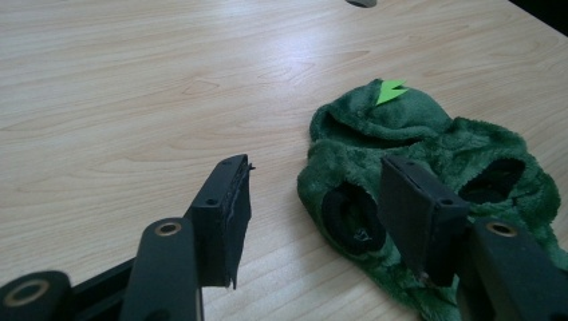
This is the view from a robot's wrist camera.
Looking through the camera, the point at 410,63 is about 12.4 inches away.
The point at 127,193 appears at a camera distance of 7.5 inches.
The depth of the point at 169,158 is 8.2 inches.
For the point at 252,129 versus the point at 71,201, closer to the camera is the point at 71,201.
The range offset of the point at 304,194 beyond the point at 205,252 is 4.2 inches.
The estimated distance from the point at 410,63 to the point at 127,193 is 11.8 inches.
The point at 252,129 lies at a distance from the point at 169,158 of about 2.6 inches.
